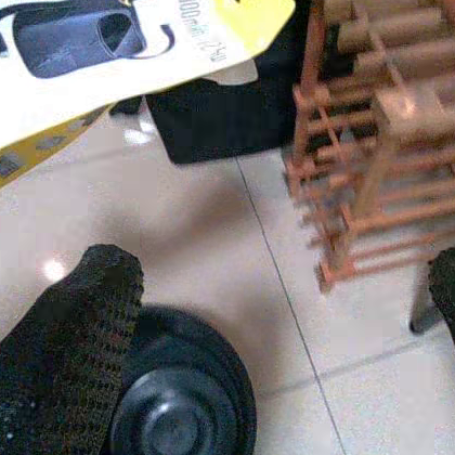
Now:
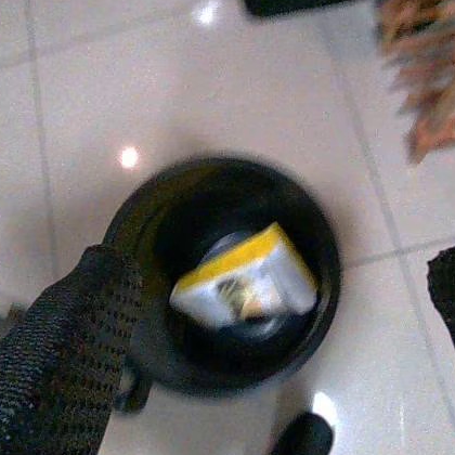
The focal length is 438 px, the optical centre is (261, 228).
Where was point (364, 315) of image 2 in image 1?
[288, 445]
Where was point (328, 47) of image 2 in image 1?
[244, 189]
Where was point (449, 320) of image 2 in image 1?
on the gripper
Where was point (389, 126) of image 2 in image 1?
[301, 258]
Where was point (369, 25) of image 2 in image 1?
[278, 173]
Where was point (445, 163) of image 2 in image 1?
[351, 291]
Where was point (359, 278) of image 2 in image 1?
[280, 407]
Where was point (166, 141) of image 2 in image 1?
hidden
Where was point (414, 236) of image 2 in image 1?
[329, 361]
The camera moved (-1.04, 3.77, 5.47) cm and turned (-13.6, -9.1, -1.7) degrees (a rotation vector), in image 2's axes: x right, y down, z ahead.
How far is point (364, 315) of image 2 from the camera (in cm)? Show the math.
In image 1: (288, 445)
Lens distortion: small
Without the rotation = (288, 445) rotated by (13.6, 9.1, 1.7) degrees = (350, 332)
Shift in y = 332 − 315 = 17 px
Pixels from centre = 332 − 228 = 104 px
Depth = (focal length × move down − pixels from centre × move ahead) ÷ shift = (438 × 3.77 − 104 × 5.47) ÷ 17 = (1651.26 − 568.88) ÷ 17 = 1082.38 ÷ 17 = 63.7 cm
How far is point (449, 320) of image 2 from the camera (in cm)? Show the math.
In image 1: it moves with the camera, so can't triangulate
Depth ≈ 9.7 cm
